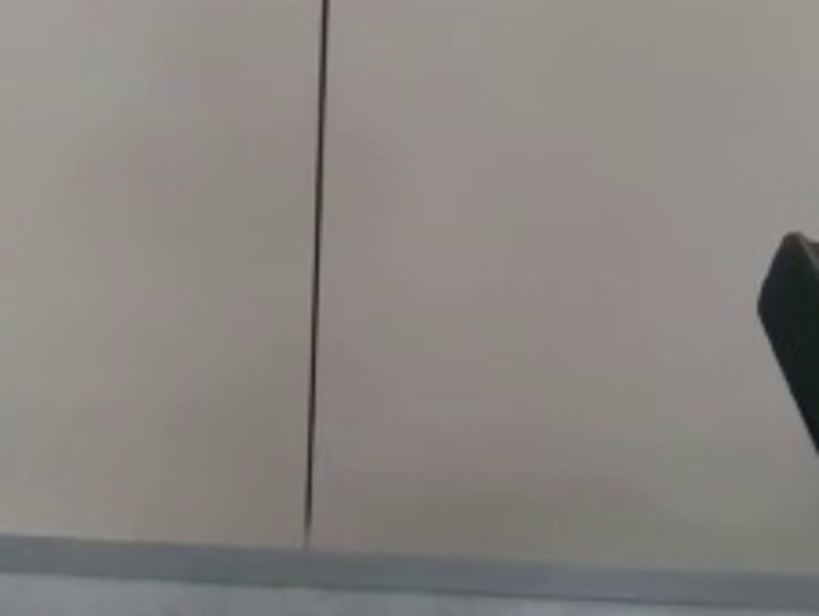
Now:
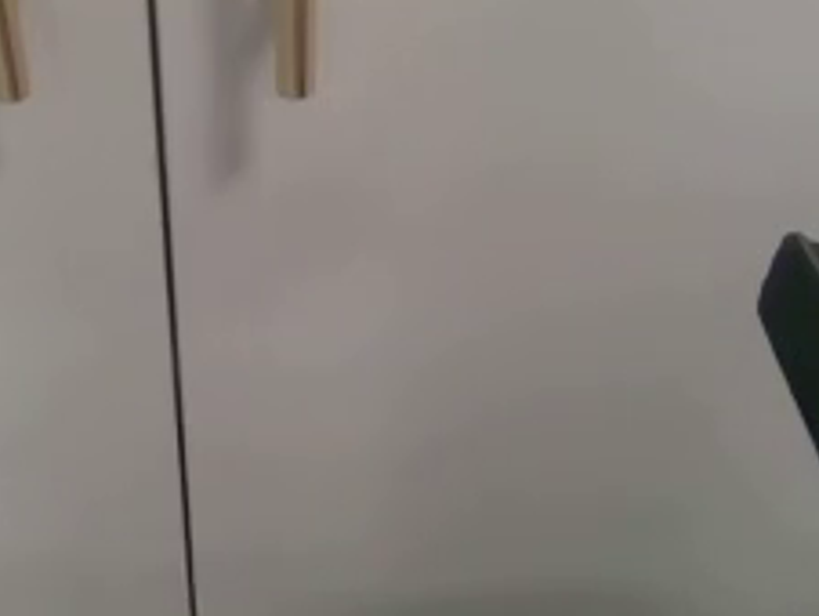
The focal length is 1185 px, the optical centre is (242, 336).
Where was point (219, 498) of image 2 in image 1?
[345, 251]
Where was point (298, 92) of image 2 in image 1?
out of view
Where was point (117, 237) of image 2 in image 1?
[290, 5]
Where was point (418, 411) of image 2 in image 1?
[509, 179]
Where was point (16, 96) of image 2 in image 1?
out of view
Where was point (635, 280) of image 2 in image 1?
[687, 68]
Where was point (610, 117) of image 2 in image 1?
out of view
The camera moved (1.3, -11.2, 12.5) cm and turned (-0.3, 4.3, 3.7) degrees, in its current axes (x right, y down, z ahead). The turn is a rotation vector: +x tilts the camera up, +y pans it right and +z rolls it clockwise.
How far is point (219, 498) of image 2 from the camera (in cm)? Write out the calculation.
Same point in image 1: (345, 251)
Lens distortion: small
Corrected for the turn = (345, 251) rotated by (0.3, -4.3, -3.7) degrees = (250, 241)
Parallax in y = 241 − 498 = -257 px
Pixels from centre = 241 − 336 = -95 px
Depth = (focal length × move down − pixels from centre × move ahead) / parallax = (1185 × (-11.2) − (-95) × 12.5) / (-257) = (-13272 − (-1187.5)) / (-257) = -12084.5 / (-257) = 47.0 cm
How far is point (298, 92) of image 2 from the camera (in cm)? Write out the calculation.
Same point in image 1: out of view, so can't triangulate
Depth by eye ≈ 33.2 cm
